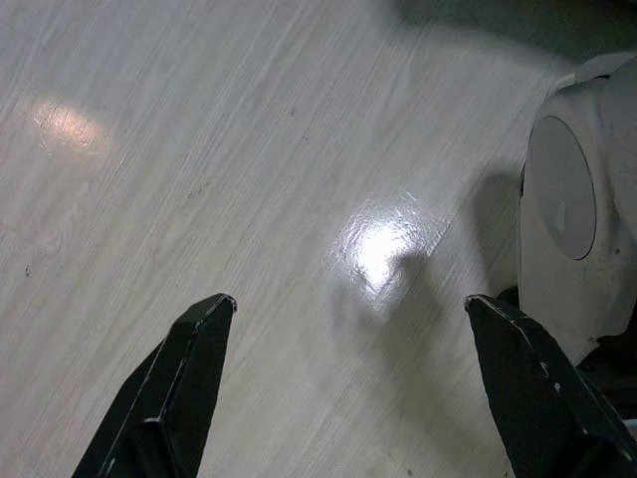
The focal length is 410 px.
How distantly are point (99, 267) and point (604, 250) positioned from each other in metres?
0.509

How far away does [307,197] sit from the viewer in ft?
1.500

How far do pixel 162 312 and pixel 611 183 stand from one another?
440mm

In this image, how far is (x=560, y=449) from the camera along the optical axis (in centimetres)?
7.0

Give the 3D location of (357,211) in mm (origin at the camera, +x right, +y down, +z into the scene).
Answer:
(41, -27, 443)

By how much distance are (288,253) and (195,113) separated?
203 mm

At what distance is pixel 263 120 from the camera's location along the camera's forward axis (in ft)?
1.538

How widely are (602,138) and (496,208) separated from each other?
24.6 cm

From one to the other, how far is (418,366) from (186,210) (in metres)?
0.313

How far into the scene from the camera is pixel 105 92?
51.2cm

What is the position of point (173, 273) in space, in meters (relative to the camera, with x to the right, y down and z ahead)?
(-0.171, 0.043, 0.476)

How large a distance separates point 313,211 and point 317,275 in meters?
0.071

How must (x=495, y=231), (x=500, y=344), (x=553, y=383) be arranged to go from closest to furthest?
(x=553, y=383) → (x=500, y=344) → (x=495, y=231)

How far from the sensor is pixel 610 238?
0.594 feet

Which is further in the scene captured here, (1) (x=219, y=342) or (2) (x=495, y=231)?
(2) (x=495, y=231)

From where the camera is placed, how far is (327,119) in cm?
45.9

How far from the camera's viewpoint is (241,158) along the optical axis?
1.545 feet

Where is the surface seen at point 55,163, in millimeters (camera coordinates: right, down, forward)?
(-337, -93, 517)

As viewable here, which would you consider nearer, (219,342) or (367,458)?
(219,342)

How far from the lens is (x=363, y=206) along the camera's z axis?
443 millimetres

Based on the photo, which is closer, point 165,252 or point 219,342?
point 219,342

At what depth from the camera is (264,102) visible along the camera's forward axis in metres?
0.470

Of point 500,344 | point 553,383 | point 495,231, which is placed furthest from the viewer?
point 495,231
